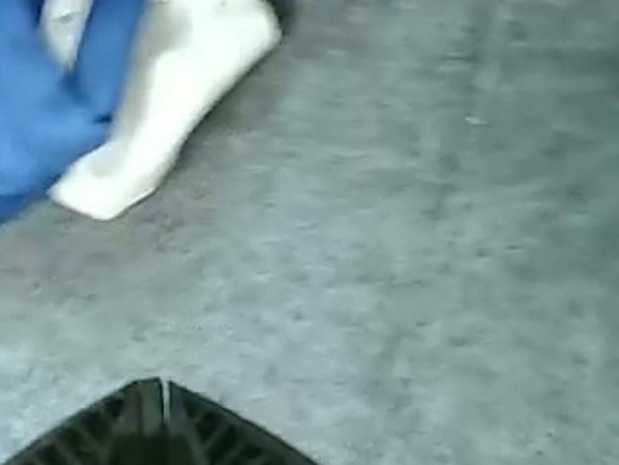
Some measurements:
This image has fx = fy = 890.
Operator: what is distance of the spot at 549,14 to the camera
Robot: Approx. 250 mm
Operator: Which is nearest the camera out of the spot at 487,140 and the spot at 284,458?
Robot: The spot at 284,458
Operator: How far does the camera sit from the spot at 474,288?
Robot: Approx. 257 mm
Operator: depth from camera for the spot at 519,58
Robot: Approx. 252 mm
